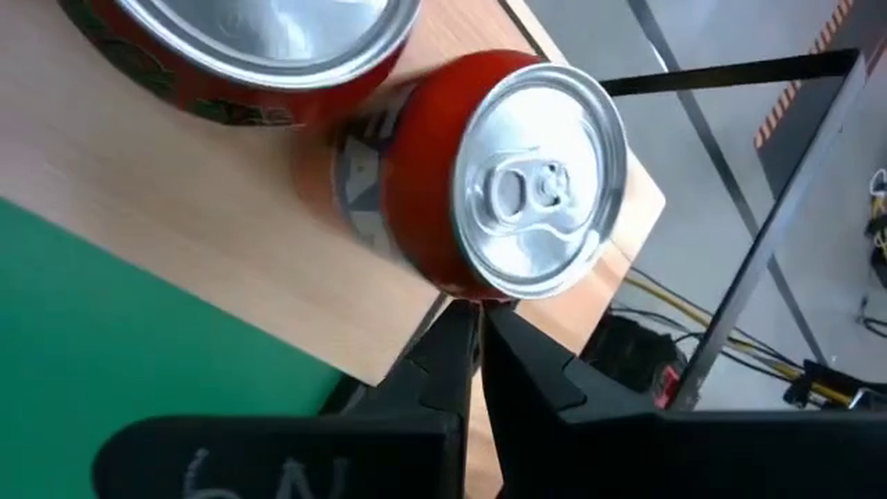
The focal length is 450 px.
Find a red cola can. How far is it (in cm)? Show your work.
Pixel: (469, 178)
Edge pixels: (411, 265), (536, 57)
Apparent span = sqrt((536 - 411)^2 + (265 - 57)^2) = 243 px
Physical span ≈ 5.6 cm
Depth = focal length * physical span / apparent span = 450 * 5.6 / 243 = 10.4 cm
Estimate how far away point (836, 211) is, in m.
2.625
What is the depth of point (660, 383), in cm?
131.5
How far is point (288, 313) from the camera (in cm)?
20.9
